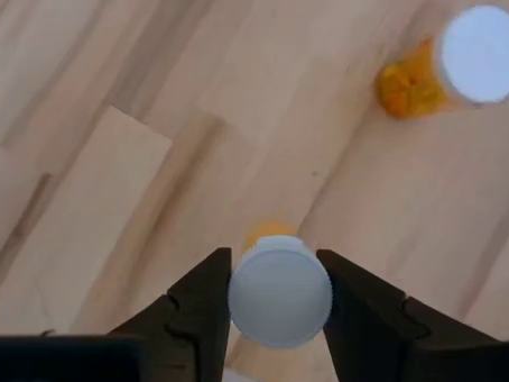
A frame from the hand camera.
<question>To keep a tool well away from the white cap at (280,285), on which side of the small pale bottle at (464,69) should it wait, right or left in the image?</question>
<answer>right</answer>
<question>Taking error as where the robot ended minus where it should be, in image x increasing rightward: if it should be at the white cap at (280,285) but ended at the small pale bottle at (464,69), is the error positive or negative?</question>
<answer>positive</answer>
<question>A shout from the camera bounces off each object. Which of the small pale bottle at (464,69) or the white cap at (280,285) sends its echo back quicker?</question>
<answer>the white cap</answer>
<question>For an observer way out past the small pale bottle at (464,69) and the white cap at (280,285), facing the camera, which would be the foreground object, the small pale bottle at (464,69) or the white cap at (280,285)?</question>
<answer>the small pale bottle</answer>
